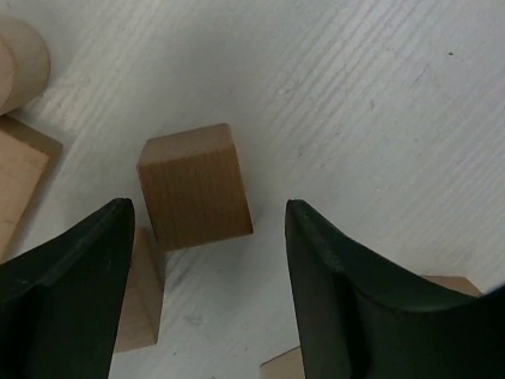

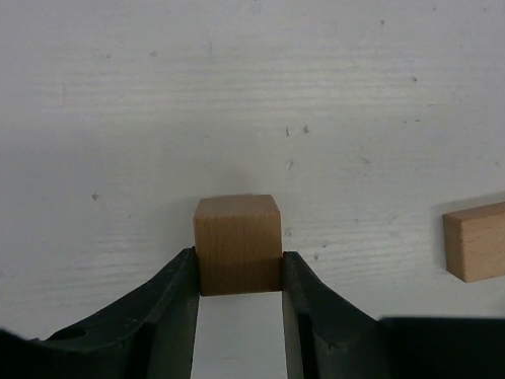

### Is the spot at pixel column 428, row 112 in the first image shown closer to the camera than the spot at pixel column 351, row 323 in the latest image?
No.

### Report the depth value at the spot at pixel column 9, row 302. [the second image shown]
Approx. 17.8 centimetres.

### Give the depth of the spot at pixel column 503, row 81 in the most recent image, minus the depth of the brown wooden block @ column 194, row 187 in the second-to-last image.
4.2 centimetres.

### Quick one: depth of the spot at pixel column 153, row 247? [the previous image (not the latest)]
Approx. 18.3 centimetres.

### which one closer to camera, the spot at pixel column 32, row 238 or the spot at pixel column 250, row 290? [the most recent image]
The spot at pixel column 250, row 290.

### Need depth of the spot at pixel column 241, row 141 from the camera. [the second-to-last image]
Approx. 17.4 centimetres.

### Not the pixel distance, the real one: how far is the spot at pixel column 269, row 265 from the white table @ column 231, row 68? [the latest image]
Approx. 8.6 centimetres.

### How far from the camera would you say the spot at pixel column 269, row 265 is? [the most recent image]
Approx. 14.0 centimetres.

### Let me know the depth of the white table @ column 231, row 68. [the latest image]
Approx. 17.2 centimetres.

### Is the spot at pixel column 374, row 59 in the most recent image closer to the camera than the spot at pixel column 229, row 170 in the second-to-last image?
No.

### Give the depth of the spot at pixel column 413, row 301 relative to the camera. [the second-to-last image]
Approx. 6.9 centimetres.

